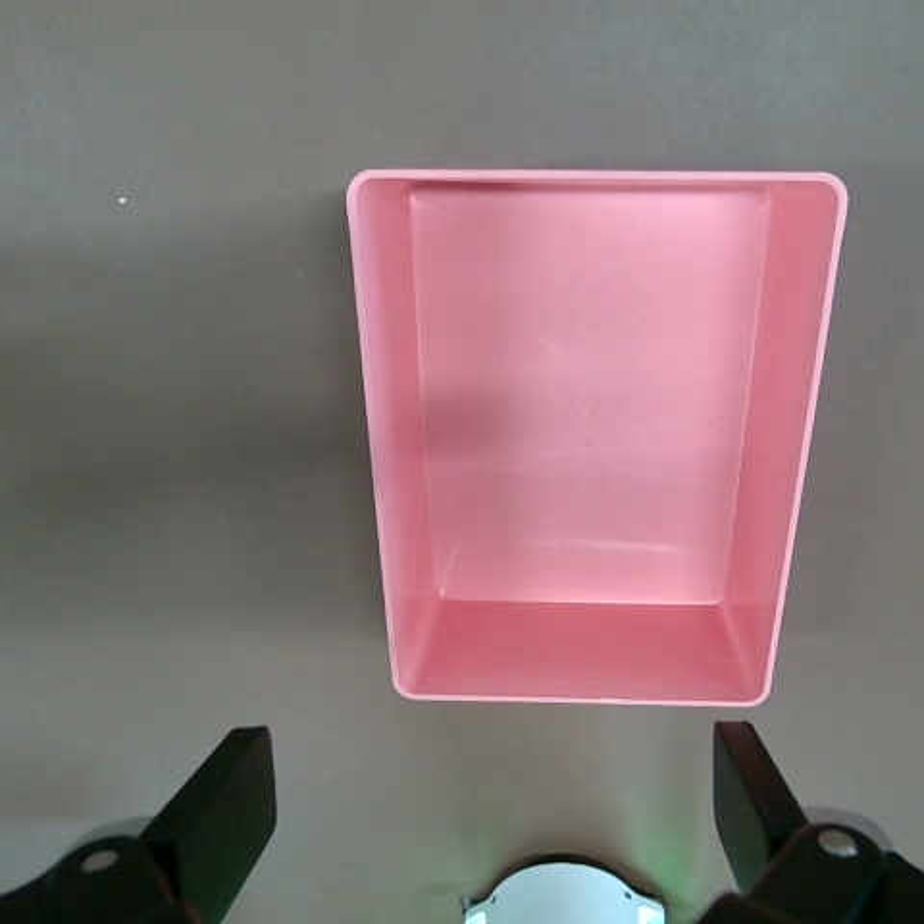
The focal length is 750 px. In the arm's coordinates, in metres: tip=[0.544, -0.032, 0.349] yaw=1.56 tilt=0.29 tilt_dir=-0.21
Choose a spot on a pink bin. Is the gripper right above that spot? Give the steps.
Pink bin: at (591, 345)
Where the gripper would land: (551, 347)
Error right in the image ~ 0.026 m
Error up in the image ~ 0.001 m
Image right, in the arm's axes = (cos(yaw), sin(yaw)) = (cos(1.56), sin(1.56)) = (0.011, 1.000)
Image up, in the arm's axes = (-sin(yaw), cos(yaw)) = (-1.000, 0.011)
Move = error right * image right + error up * image up = 0.026 * (0.011, 1.000) + 0.001 * (-1.000, 0.011) = (-0.001, 0.026) m
New position = tip + move = (0.544, -0.032) + (-0.001, 0.026) = (0.543, -0.006) m
Distance to move = sqrt((-0.001)**2 + 0.026**2) = 0.026 m
Lined up (within 0.02 m)? 0.026 >= 0.02, so no
